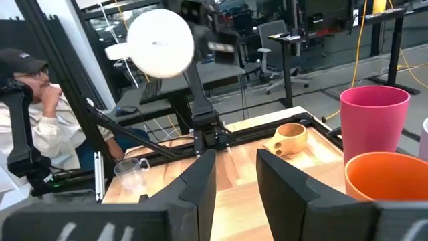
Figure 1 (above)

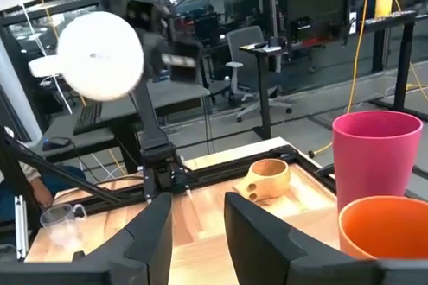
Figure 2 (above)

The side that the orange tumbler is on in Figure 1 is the right.
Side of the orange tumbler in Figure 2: right.
